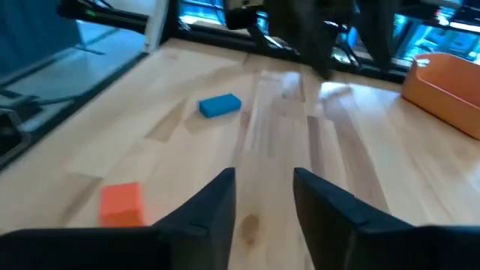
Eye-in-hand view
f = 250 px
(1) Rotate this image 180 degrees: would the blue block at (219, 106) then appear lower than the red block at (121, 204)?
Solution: yes
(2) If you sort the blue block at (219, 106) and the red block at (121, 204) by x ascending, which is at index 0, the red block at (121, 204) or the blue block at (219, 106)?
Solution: the red block
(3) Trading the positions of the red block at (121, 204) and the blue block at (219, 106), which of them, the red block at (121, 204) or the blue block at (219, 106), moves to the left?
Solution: the blue block
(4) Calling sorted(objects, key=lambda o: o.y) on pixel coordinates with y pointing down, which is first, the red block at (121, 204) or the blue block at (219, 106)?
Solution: the blue block
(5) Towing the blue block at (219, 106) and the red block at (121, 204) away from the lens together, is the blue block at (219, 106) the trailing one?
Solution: no
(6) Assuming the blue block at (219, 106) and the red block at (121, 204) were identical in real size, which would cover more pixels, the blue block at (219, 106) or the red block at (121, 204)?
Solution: the red block
